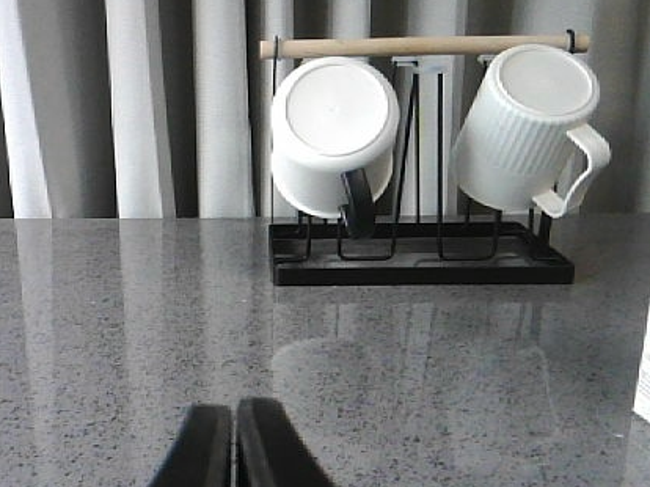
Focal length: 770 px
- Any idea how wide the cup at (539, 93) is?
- About 3.8 in.
